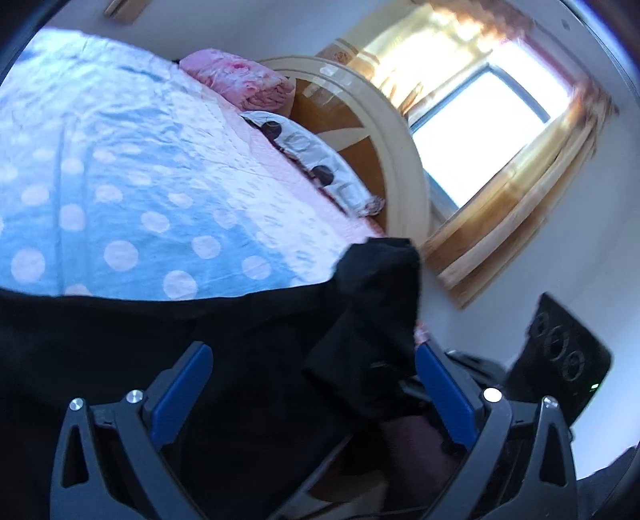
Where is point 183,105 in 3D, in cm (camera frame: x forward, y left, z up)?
(44.8, 32.9, 43.0)

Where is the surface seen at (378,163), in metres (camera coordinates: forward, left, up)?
(1.010, -0.301, 0.507)

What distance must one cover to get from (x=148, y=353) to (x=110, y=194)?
0.530 feet

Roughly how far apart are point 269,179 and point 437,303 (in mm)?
862

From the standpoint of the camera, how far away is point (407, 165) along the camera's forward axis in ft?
3.126

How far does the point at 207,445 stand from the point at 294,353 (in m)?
0.114

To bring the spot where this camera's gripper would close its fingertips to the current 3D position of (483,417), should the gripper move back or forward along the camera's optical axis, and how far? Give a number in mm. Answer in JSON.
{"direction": "back", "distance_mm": 77}

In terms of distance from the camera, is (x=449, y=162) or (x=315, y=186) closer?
(x=315, y=186)

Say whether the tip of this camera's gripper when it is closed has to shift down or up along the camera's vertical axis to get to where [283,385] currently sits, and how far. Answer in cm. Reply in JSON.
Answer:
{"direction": "down", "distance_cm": 5.7}

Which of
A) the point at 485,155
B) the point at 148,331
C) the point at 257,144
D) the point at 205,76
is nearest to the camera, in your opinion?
the point at 148,331

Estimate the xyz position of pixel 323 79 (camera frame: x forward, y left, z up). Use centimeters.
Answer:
(104.6, -5.7, 108.7)

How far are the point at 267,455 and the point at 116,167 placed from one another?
0.316 meters

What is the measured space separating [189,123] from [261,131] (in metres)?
0.432

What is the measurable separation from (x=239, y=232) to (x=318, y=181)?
1.889ft

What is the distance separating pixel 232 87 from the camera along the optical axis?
806 mm

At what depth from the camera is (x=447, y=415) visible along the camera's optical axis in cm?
6.9

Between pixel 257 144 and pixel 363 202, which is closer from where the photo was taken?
pixel 257 144

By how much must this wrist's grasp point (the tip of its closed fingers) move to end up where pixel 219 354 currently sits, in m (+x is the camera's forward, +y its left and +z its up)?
(0.034, 0.069, -0.025)

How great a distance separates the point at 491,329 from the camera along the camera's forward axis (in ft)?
2.794

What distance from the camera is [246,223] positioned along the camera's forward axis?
300 mm

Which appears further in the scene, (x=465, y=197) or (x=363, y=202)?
(x=465, y=197)

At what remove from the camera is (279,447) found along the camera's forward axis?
0.491 feet

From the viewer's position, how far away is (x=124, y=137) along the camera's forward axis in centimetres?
22.0

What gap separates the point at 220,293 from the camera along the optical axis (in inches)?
8.10

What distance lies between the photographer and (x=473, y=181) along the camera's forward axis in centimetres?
96.5

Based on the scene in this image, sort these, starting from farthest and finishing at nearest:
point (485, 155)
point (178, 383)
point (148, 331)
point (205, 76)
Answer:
point (485, 155) > point (205, 76) > point (148, 331) > point (178, 383)

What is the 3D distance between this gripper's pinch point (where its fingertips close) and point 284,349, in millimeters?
86
